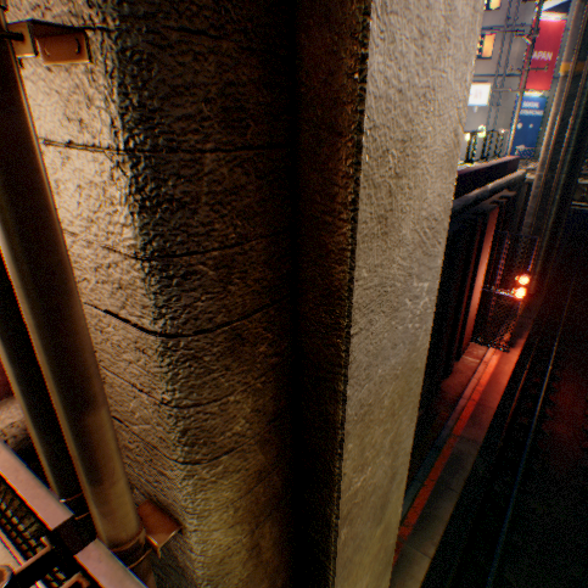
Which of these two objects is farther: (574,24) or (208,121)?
(574,24)

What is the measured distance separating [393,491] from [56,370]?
11.4 ft

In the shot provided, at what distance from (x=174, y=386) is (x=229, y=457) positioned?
60 centimetres

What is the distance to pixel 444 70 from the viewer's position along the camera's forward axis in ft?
7.38

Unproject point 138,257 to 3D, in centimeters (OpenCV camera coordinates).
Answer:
(-65, -15, 172)

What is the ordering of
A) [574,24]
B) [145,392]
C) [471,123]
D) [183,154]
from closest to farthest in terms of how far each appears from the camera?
[183,154] → [145,392] → [574,24] → [471,123]

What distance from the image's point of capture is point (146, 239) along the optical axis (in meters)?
1.67

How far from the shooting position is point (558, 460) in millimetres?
11783

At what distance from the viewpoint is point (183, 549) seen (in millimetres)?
2615

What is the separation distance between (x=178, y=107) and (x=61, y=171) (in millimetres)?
728

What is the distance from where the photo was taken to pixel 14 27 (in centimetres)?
135

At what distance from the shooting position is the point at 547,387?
1518 cm

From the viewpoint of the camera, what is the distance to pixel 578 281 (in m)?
25.7

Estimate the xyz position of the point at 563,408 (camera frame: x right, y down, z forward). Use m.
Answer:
(10.45, 4.44, 14.02)

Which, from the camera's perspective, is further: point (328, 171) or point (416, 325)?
point (416, 325)

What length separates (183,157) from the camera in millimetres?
1570

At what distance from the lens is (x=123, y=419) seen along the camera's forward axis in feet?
8.07

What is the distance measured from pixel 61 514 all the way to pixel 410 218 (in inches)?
86.8

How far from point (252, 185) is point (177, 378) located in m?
0.98

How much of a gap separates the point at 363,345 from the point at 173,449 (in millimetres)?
1210

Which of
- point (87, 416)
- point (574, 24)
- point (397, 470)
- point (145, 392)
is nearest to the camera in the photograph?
point (87, 416)

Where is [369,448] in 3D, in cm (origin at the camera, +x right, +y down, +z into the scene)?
(59, 119, 292)

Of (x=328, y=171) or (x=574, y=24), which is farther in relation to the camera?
(x=574, y=24)
